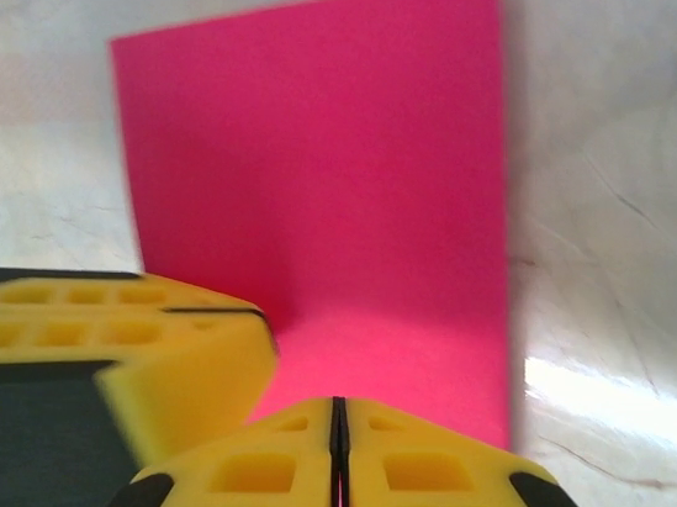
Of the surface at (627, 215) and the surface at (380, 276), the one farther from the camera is the surface at (380, 276).
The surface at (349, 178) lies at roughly 11.4 cm from the camera.
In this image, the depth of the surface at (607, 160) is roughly 9.5 cm.
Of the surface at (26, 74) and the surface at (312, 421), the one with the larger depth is the surface at (26, 74).
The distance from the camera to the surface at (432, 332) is 11.6 cm.
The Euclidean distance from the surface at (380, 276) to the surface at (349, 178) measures 2.5 cm.
